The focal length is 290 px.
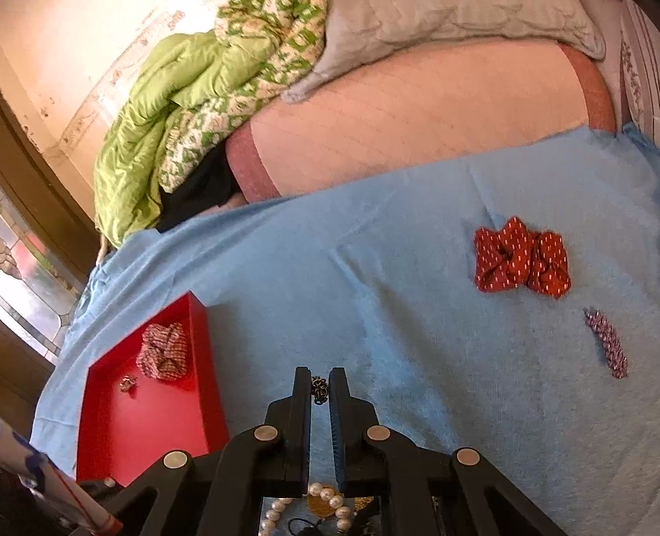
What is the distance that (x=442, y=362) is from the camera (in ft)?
0.66

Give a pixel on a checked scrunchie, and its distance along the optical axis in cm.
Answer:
(164,352), 29.5 cm

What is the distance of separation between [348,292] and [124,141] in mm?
658

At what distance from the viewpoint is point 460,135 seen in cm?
41.9

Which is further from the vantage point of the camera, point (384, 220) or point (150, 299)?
point (150, 299)

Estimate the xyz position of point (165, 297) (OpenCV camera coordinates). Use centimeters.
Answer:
(-28.3, 4.6, 44.5)

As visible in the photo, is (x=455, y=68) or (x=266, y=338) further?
(x=455, y=68)

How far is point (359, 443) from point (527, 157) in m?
0.47

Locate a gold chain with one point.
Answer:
[319, 389]

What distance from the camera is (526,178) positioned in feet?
1.04

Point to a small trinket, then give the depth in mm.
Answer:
(127, 383), 309 mm

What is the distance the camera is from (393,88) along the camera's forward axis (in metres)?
0.41

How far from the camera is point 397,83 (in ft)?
1.33

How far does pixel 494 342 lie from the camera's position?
194 mm

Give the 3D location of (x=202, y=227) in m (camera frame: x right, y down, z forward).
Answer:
(-0.256, -0.086, 0.545)

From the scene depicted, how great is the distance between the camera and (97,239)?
3.199ft

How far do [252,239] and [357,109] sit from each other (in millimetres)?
283

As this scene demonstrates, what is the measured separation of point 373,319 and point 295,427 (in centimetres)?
18.5

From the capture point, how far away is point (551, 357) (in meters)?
0.16

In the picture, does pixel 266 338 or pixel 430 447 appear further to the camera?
pixel 266 338

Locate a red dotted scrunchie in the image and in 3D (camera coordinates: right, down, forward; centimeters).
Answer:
(522, 262), at (15.5, -0.8, 19.7)

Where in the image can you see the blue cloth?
(368, 281)

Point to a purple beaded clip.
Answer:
(608, 348)
